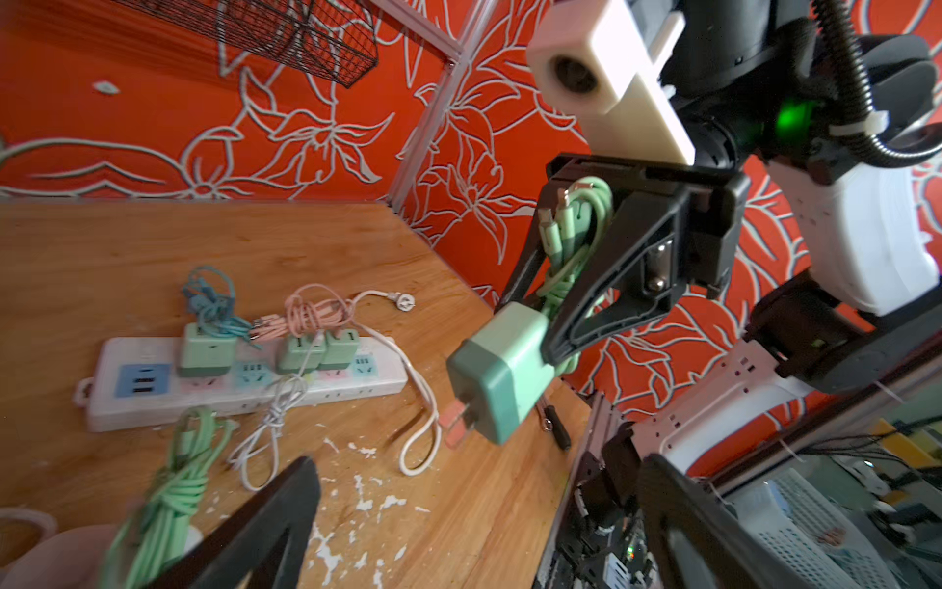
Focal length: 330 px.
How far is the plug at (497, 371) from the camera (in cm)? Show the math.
Actual size ~ 5.7 cm
Endpoints: (459, 425), (540, 313)
Size in pixels = sqrt((540 - 459)**2 + (425 - 313)**2) = 138 px
Distance from the camera = focal length * actual size / size in pixels = 330 * 5.7 / 138 = 13.6 cm
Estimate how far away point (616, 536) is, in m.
0.510
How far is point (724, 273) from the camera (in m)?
0.162
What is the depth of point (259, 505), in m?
0.073
